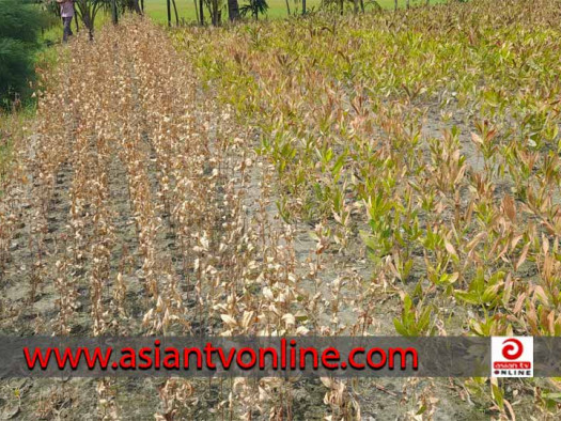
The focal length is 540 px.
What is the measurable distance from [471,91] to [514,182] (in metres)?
2.67

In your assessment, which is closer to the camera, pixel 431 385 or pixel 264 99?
pixel 431 385

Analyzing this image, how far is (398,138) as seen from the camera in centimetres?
520

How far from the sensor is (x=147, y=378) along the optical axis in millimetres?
2864

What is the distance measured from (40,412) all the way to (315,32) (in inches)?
413

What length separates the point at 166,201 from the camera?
460 cm

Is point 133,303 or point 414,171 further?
point 414,171

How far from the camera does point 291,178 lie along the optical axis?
187 inches

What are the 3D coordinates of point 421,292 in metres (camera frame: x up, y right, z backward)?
(-0.49, 0.85, -3.31)

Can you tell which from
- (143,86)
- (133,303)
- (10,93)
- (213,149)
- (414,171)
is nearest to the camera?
(133,303)

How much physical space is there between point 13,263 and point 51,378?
1453mm

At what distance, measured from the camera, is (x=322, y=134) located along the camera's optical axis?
550 cm

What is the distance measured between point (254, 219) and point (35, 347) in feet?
4.97

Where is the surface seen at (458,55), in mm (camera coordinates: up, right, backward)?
(2342, 2683, -8290)

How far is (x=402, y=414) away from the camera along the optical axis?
8.29 feet

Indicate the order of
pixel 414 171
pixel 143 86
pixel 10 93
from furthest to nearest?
pixel 10 93 → pixel 143 86 → pixel 414 171

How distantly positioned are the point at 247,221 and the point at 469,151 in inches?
114

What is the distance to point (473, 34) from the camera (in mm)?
9297

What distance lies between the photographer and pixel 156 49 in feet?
35.1

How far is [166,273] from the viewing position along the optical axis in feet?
10.4

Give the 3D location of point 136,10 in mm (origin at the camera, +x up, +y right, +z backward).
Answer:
(7372, -5312, -19794)

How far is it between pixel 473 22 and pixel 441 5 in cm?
681
